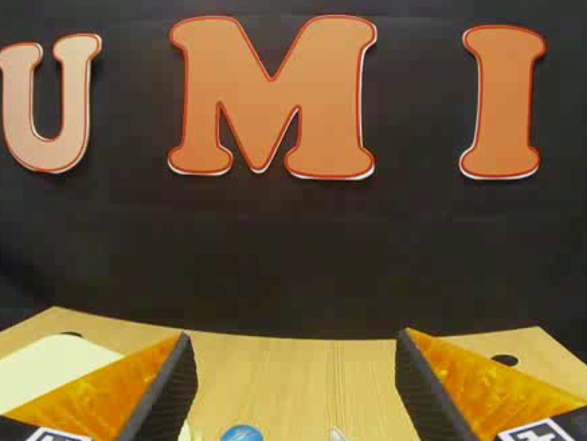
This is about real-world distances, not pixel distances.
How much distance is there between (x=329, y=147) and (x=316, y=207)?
0.418 feet

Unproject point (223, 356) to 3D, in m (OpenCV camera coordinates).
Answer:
(-0.133, 0.307, 0.800)

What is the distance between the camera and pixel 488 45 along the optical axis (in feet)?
2.133

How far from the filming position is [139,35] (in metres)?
0.712

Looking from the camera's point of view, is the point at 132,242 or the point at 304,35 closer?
the point at 304,35

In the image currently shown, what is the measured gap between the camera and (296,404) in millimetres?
648

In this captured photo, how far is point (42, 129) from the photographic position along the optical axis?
790 millimetres

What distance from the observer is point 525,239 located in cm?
76.0

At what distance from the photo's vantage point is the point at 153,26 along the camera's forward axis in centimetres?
70.6

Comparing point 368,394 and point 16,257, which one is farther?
point 16,257

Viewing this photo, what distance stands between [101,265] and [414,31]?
0.824 meters

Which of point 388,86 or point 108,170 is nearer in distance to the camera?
point 388,86

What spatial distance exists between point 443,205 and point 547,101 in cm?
29.8

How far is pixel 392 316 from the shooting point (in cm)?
84.4

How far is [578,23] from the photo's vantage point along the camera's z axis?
0.612 metres

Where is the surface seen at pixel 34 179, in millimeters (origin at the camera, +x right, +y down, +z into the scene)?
(-568, -79, 819)

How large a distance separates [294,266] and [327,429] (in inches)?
14.28
